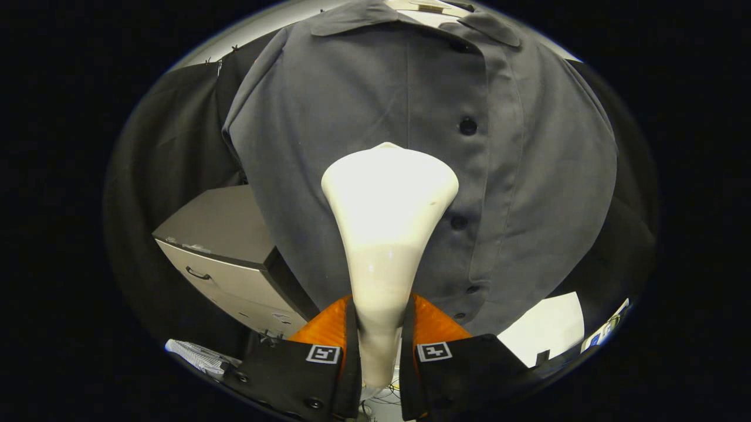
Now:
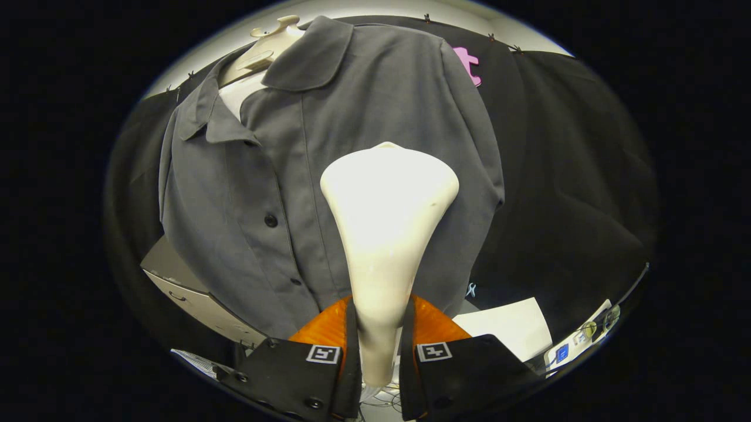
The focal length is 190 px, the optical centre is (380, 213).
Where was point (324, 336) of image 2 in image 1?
on the gripper
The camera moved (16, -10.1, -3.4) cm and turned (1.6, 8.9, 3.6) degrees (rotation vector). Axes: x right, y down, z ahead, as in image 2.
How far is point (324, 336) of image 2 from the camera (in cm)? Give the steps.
In image 1: it moves with the camera, so can't triangulate
Depth ≈ 7.5 cm
